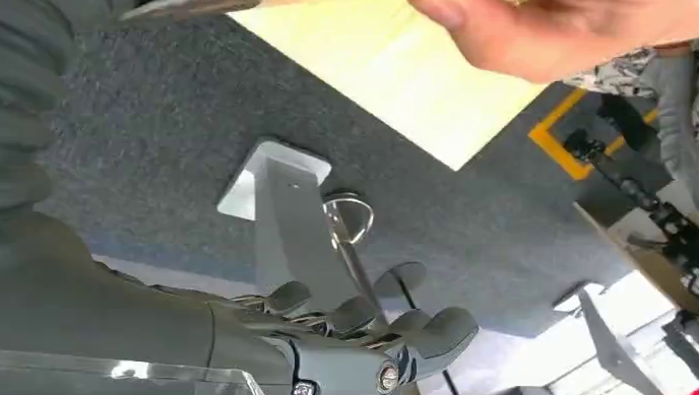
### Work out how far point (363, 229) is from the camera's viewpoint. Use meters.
1.83m

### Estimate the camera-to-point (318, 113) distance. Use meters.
1.37m

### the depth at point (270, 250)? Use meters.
1.20m

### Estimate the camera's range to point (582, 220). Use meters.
2.43m

